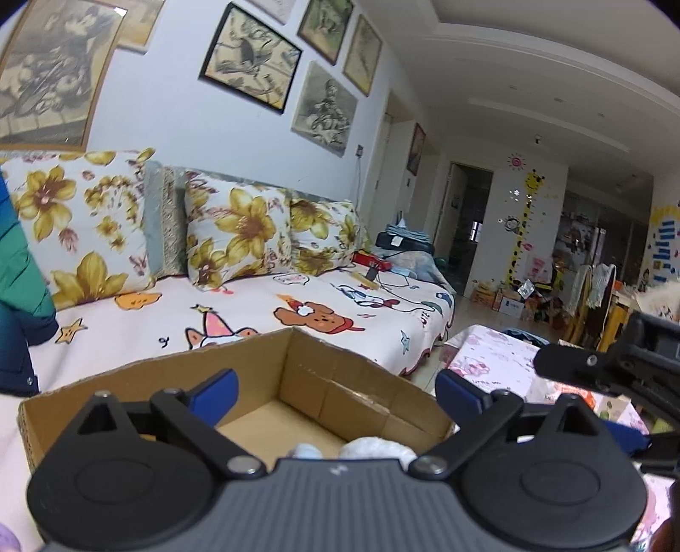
> how far the point at x=513, y=377 from the point at x=559, y=298
In centimetres, please. A rough figure will do. Don't use digits.
three hundred thirty-five centimetres
> Which is closer: the point at x=276, y=306, the point at x=513, y=377?
the point at x=513, y=377
> Figure out whether the point at x=559, y=298 or the point at x=233, y=196 is nearer the camera.
the point at x=233, y=196
> Depth estimate for the point at x=308, y=192, please. In centimetres, please. A rough figure will do. Don't use digits.
one hundred sixty-one centimetres
> How distant is the point at x=451, y=238 from the point at x=233, y=196, in centimetres? A rough figure will do. Don't use digits.
three hundred eighty-one centimetres
